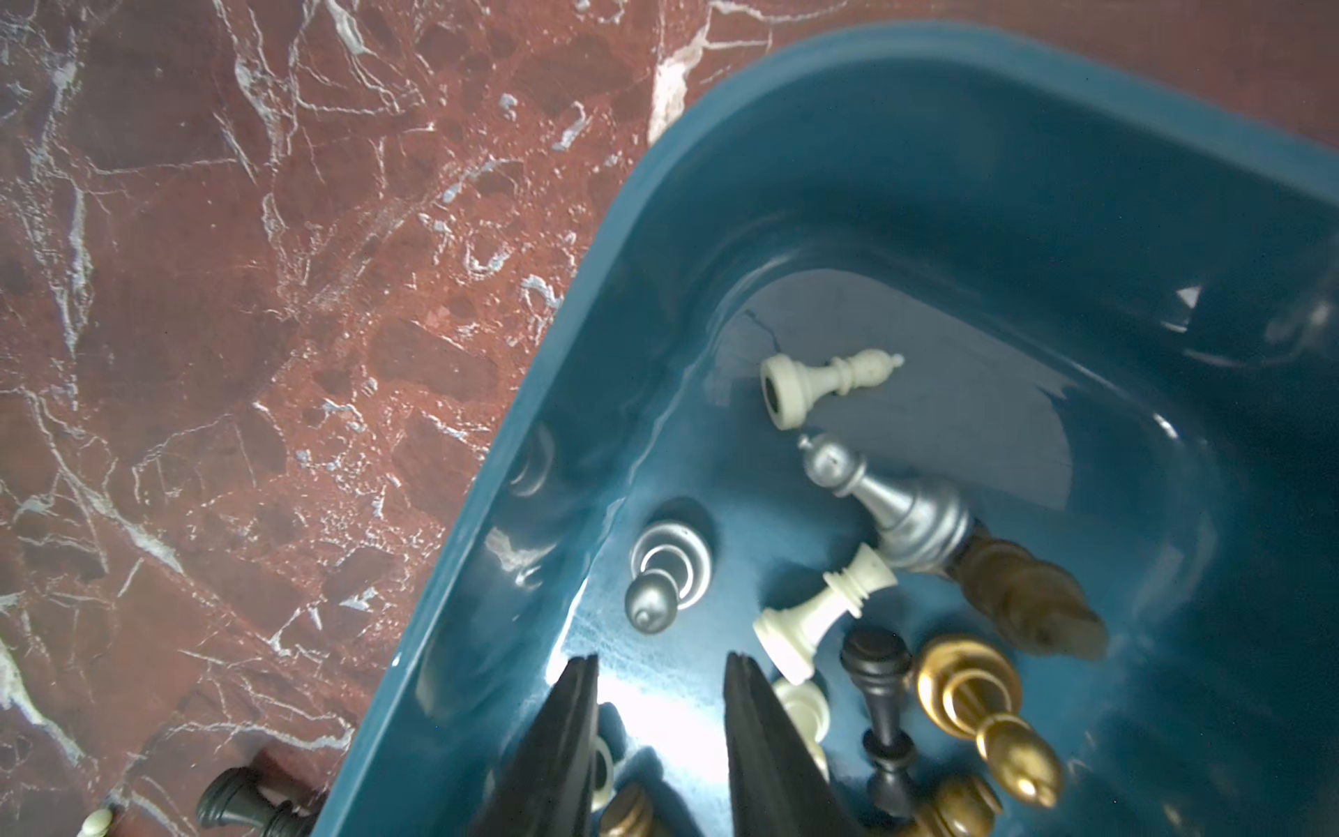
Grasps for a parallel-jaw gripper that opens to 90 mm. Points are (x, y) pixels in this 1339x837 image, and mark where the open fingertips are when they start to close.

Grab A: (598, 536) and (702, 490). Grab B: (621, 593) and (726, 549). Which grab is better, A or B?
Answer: B

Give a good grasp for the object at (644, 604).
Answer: [[621, 586], [725, 551]]

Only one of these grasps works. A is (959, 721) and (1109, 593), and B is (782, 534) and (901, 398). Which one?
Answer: B

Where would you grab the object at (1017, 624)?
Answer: [[826, 508], [1117, 651]]

